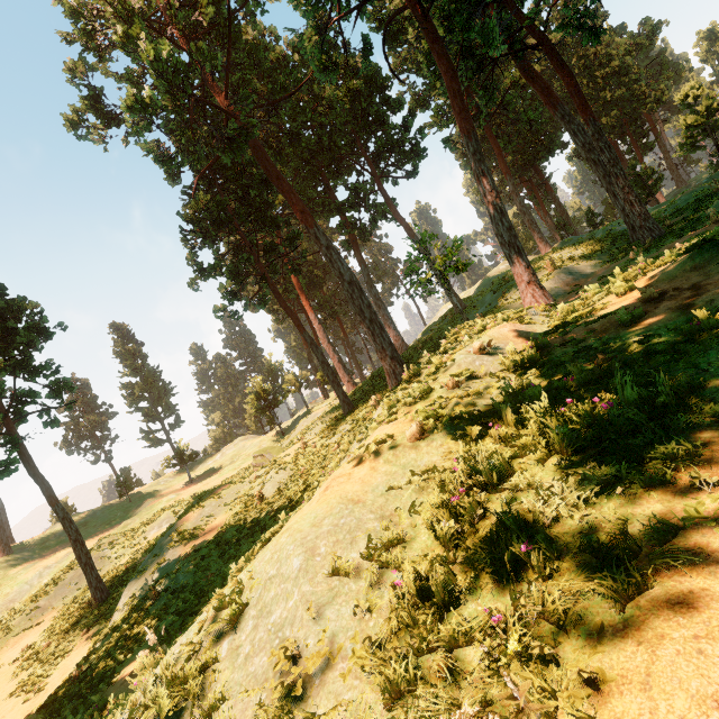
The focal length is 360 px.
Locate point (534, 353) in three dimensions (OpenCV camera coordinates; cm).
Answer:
(352, -12, 723)

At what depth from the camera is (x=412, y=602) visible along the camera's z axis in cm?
279

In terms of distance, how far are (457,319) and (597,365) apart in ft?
75.8

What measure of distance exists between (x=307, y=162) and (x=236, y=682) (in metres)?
34.6

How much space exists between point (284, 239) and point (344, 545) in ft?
85.5

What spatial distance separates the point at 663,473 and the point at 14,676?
26.7 m

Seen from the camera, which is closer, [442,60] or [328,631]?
[328,631]

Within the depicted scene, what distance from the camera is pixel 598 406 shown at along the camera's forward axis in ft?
13.3

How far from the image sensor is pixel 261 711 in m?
2.71

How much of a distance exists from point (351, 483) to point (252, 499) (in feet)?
51.8

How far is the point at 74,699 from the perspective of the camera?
10922 mm

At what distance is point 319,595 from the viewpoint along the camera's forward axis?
10.7 ft

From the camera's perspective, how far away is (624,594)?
2031 millimetres

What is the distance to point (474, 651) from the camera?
231 cm

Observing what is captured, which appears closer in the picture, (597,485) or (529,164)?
(597,485)

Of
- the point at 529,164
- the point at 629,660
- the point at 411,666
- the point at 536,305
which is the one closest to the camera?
the point at 629,660

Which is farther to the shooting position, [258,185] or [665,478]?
[258,185]

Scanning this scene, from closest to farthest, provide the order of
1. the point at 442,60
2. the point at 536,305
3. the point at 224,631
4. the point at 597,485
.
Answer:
the point at 597,485, the point at 224,631, the point at 536,305, the point at 442,60

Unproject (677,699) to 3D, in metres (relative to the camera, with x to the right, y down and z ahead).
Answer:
(1.37, 1.46, 1.54)

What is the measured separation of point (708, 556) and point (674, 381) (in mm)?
2276

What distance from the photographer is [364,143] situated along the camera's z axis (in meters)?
35.3

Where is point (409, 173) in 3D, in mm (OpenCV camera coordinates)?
(4980, -18522, 35812)

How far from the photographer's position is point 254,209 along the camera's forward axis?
26484 millimetres
